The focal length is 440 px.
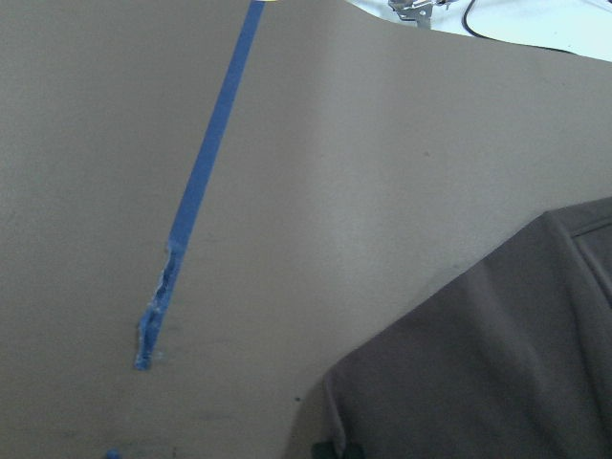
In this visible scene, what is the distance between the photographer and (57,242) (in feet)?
0.69

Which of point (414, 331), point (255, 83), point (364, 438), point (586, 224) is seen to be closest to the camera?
point (364, 438)

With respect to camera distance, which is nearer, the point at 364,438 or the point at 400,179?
the point at 364,438

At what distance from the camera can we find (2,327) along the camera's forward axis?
0.19 meters

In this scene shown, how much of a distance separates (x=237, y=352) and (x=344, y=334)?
48 mm

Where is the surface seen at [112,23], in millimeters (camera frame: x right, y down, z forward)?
(-127, -137, 290)

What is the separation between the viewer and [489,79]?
0.30m

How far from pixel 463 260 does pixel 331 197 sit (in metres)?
0.07

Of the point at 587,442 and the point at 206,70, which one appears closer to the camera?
the point at 587,442

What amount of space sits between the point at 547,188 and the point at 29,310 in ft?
0.89

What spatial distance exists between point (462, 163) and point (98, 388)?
0.22 meters

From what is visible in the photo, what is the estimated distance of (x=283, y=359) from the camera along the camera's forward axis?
7.53 inches

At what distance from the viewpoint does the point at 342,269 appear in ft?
0.71

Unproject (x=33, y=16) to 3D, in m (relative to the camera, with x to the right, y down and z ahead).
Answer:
(-0.177, -0.140, 0.287)

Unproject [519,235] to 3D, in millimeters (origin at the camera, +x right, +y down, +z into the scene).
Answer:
(112, 2, 235)

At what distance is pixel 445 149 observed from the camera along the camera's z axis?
26.1 cm

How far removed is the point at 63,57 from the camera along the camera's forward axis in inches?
10.65

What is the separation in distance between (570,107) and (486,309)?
166mm

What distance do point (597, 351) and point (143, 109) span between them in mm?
265

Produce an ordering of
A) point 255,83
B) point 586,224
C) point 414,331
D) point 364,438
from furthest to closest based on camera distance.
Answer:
point 255,83 > point 586,224 > point 414,331 > point 364,438

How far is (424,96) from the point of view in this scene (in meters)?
0.28

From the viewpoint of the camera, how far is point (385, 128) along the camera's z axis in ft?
0.87
